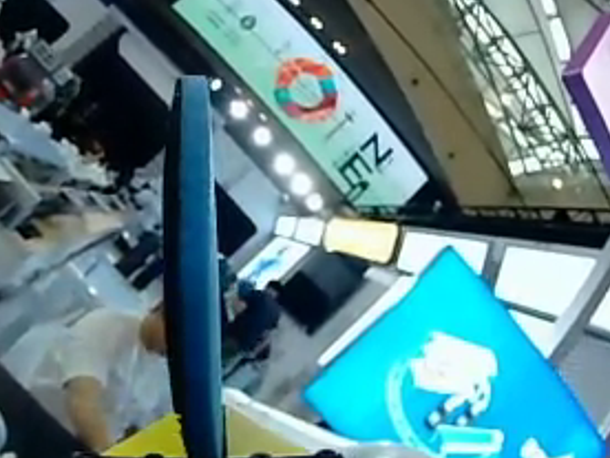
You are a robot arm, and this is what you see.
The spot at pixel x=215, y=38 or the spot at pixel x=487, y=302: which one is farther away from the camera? spot at pixel x=215, y=38
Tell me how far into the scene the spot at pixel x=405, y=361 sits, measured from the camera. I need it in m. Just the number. 1.35
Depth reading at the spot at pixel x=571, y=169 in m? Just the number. 4.91
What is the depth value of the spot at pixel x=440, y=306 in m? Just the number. 1.38
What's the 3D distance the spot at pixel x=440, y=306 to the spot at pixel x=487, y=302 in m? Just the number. 0.16
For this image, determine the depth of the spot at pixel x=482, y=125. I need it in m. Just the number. 6.00
